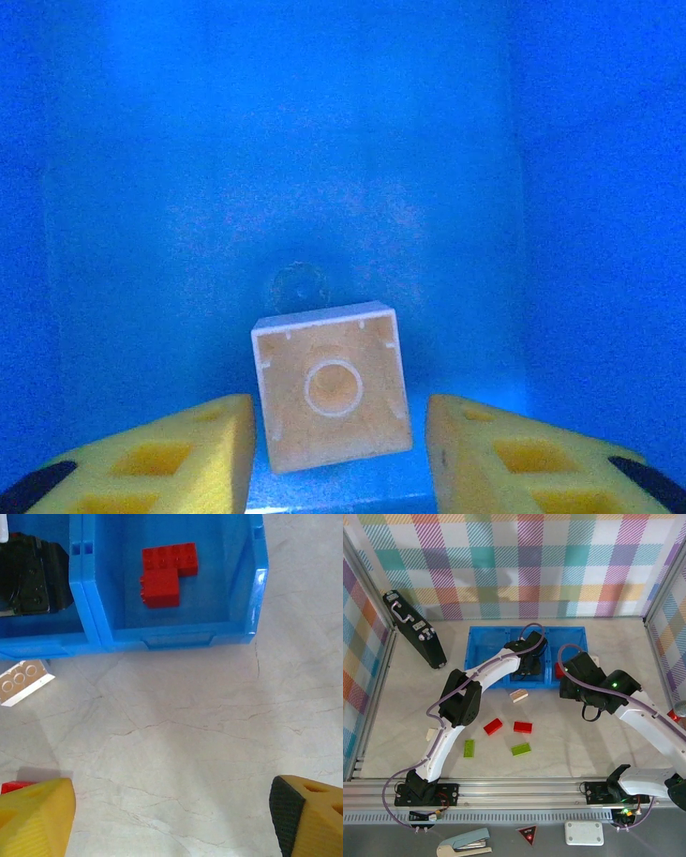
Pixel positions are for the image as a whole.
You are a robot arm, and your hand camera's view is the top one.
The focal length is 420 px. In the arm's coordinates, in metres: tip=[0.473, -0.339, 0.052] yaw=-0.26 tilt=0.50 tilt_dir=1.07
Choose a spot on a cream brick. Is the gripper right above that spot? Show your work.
Cream brick: pixel (331, 400)
Going straight down, the gripper lands at: (339, 417)
Offset right in the image ≈ -0.002 m
Offset up in the image ≈ 0.005 m
Image right, in the arm's axes = (cos(yaw), sin(yaw)) = (cos(-0.26), sin(-0.26)) = (0.966, -0.257)
Image up, in the arm's axes = (-sin(yaw), cos(yaw)) = (0.257, 0.966)
Move = offset right × image right + offset up × image up = -0.002 × (0.966, -0.257) + 0.005 × (0.257, 0.966) = (-0.001, 0.005) m
New position = tip + move = (0.473, -0.339) + (-0.001, 0.005) = (0.472, -0.334) m
Length of the move = √((-0.001)² + 0.005²) = 0.005 m
Lined up (within 0.02 m)? 0.005 < 0.02, so yes
